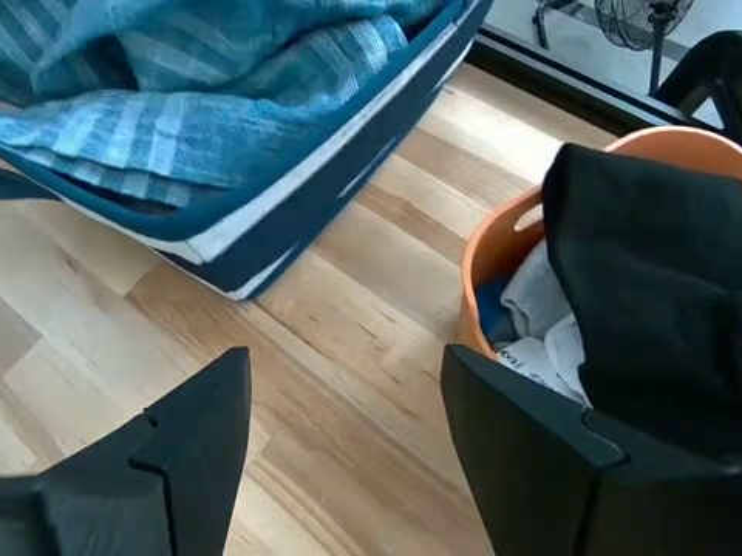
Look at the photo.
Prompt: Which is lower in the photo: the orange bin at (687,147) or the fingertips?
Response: the fingertips

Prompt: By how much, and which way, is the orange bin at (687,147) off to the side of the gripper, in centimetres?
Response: 16.3 centimetres to the right

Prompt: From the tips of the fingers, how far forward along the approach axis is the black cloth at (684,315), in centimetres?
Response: approx. 6.7 centimetres

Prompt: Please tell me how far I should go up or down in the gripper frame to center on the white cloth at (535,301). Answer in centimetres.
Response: 3.4 centimetres down

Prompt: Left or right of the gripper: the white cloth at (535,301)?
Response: right

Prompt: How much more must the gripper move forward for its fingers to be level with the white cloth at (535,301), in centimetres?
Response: approx. 11.3 centimetres

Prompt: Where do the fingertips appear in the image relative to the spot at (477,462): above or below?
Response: above

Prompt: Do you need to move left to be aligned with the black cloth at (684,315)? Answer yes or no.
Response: no

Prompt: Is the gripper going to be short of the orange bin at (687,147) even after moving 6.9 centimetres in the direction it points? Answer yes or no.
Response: yes

